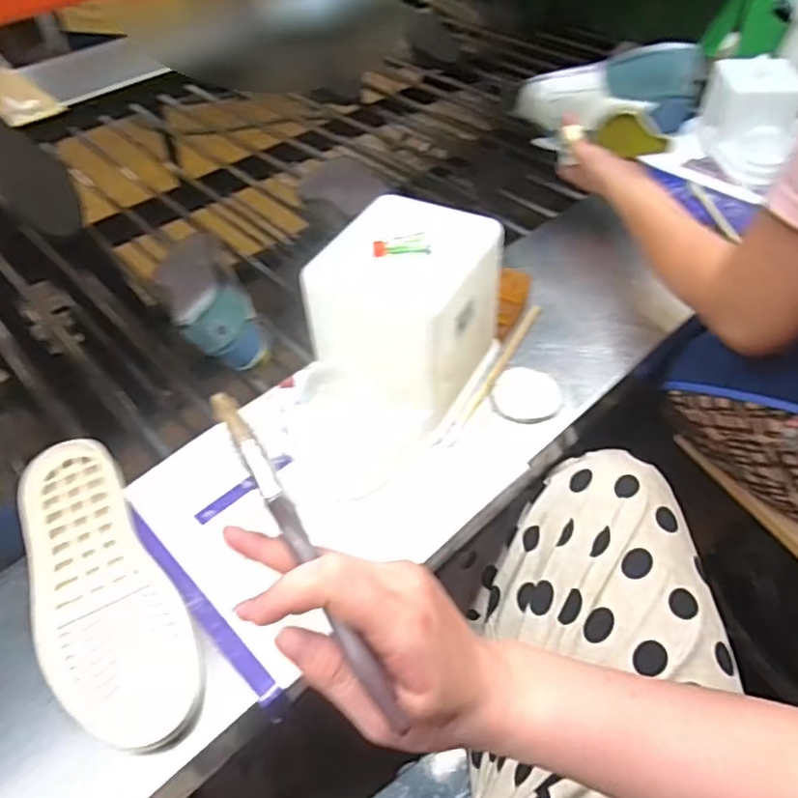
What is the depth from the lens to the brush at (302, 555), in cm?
29.1
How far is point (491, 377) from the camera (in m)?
0.661
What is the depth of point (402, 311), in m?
0.540
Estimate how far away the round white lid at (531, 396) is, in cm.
64.0
